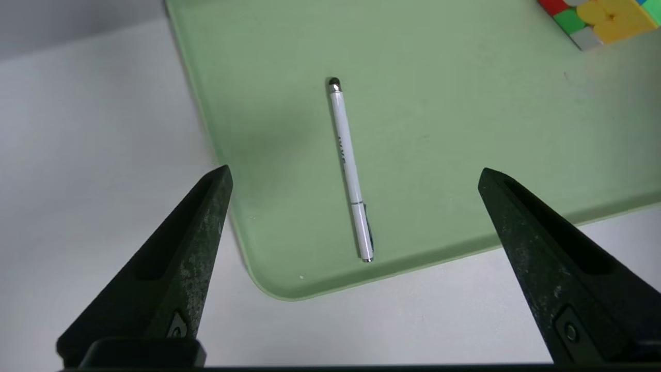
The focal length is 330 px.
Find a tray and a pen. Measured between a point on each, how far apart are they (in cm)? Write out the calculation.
Tray: at (476, 93), depth ≈ 25.0 cm
Pen: at (359, 210), depth ≈ 25.1 cm
Gap in the image plane ≈ 12.5 cm
Depth gap = 25.1 − 25.0 = 0.1 cm
Distance = √(gap in the image plane² + depth gap²) = √(12.5² + 0.1²) = 12.5 cm
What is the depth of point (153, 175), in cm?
24.8
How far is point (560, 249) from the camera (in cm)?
8.0
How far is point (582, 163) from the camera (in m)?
0.261
